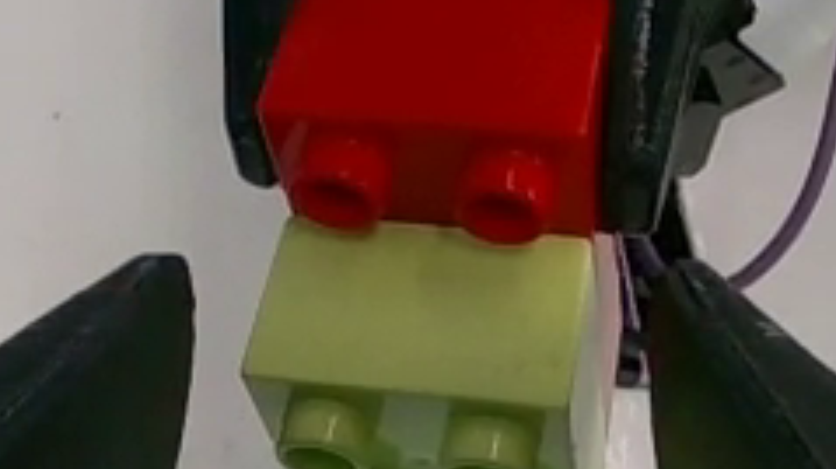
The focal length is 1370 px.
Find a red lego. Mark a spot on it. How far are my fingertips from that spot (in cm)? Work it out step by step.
Where the fingertips would meet: pixel (411, 286), depth ≈ 14.9 cm
Red lego: pixel (431, 99), depth ≈ 12.6 cm
Ahead = object depth - fingertip depth = 12.6 - 14.9 = -2.3 cm
Right of the fingertips ≈ 0.3 cm
Down from the fingertips ≈ -2.0 cm
Straight-line distance = √(ahead² + right² + down²) = √((-2.3)² + 0.3² + (-2.0)²) = 3.1 cm
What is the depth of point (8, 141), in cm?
48.0
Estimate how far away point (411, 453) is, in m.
0.131
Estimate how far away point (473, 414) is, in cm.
12.6
